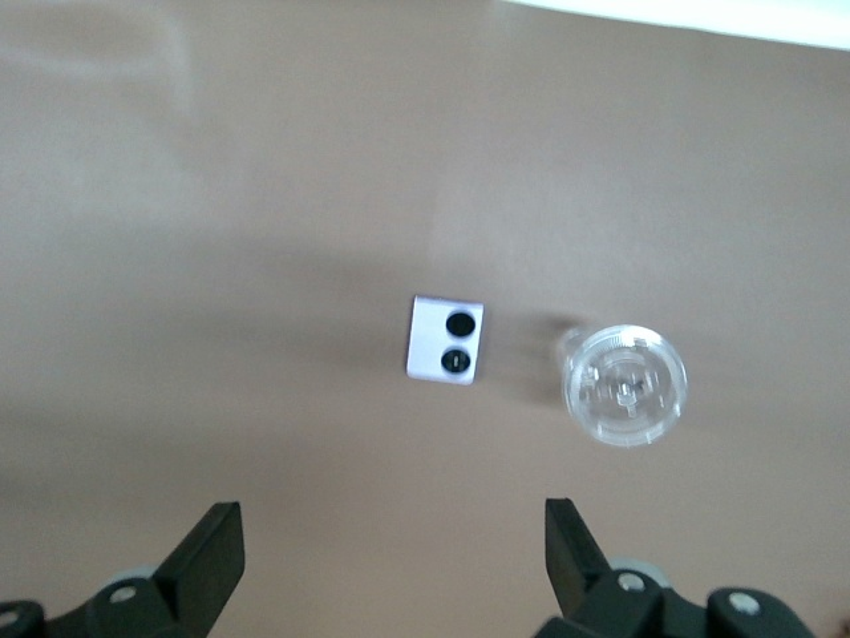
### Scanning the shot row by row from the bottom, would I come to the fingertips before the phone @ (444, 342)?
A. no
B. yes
B

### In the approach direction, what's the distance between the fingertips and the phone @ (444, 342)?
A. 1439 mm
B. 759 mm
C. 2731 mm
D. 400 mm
D

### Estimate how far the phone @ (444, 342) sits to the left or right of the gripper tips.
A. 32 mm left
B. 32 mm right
B

